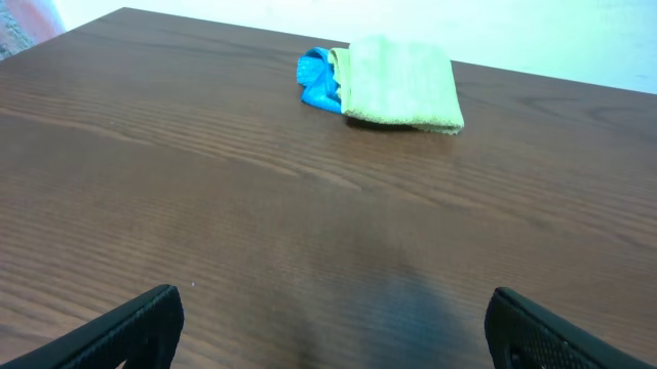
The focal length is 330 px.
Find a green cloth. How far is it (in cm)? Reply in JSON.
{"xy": [393, 76], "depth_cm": 38.2}
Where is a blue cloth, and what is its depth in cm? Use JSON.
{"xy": [315, 80], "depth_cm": 42.3}
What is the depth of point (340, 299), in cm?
24.3
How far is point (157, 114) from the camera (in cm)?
39.5
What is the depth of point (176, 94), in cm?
42.7
